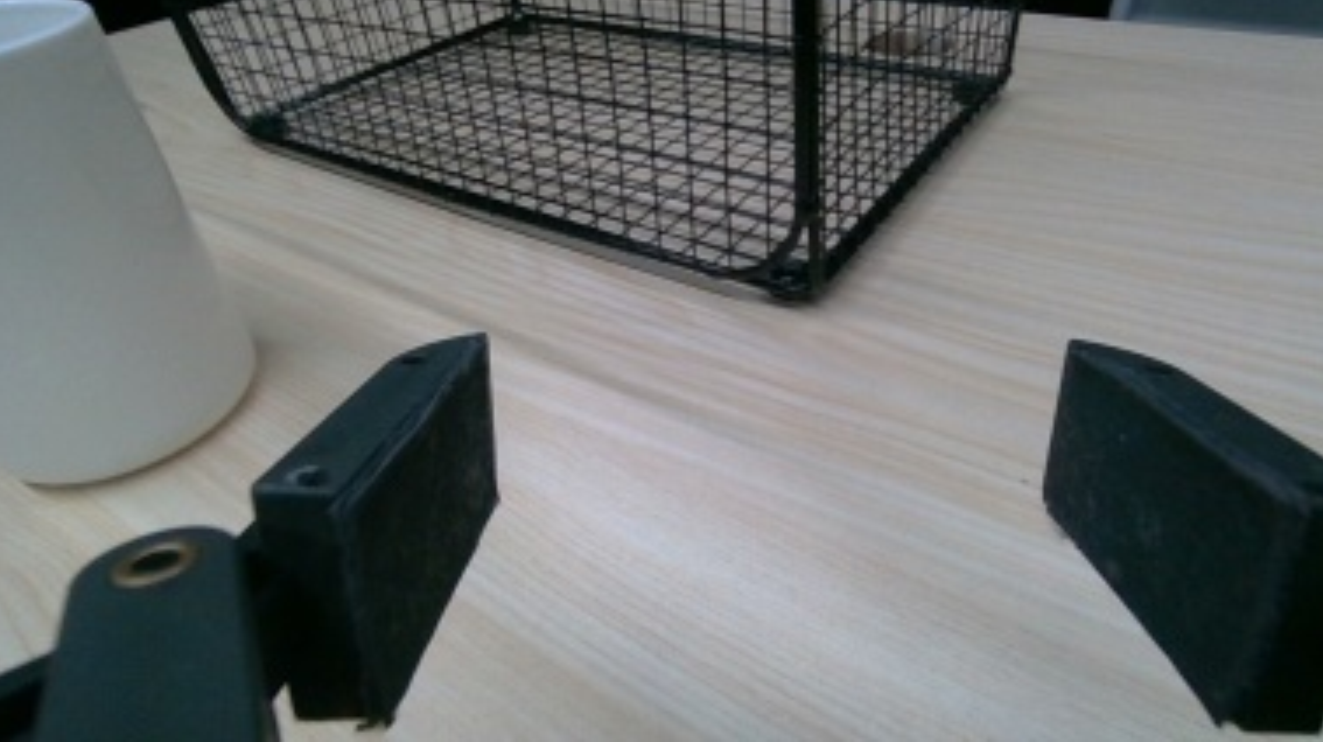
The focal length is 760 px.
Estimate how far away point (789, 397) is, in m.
0.20
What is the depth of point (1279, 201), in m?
0.27
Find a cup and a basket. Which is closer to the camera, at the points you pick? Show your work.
Cup: pixel (99, 330), depth: about 17.2 cm
Basket: pixel (677, 78), depth: about 40.4 cm
Compare the depths: 17.2 < 40.4
Closer to the camera: cup
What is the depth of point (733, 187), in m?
0.30
